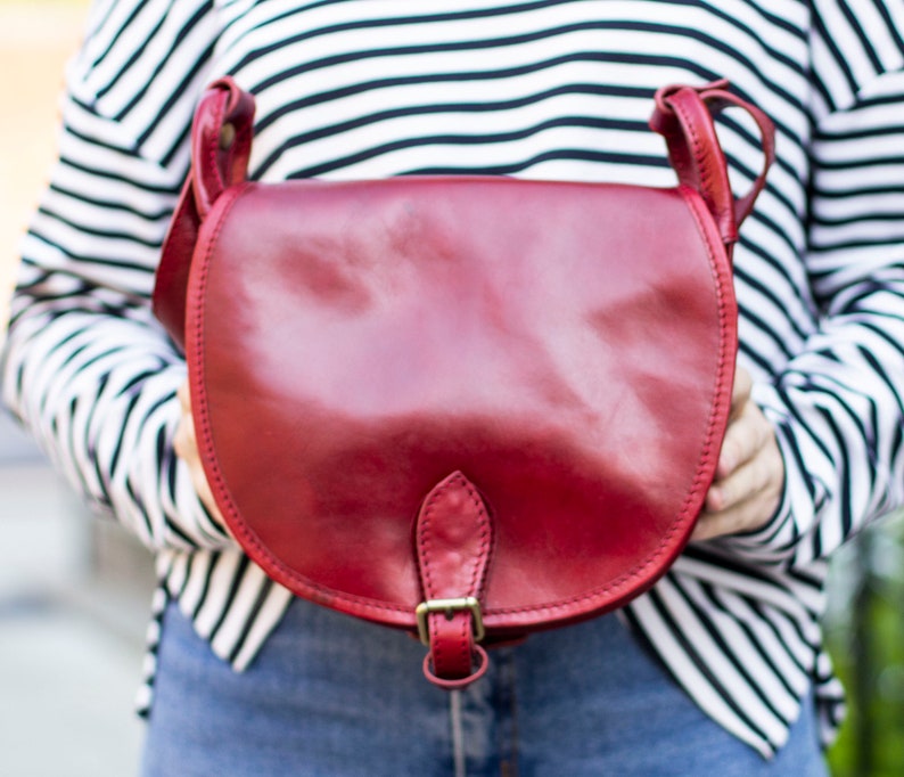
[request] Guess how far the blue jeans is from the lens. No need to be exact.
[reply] 0.86 meters
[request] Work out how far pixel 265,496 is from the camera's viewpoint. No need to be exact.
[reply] 0.76 meters
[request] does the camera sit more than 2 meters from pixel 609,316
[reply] no
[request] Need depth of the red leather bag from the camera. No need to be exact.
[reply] 0.74 meters
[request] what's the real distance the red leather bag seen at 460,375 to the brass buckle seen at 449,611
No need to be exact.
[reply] 0.10 meters
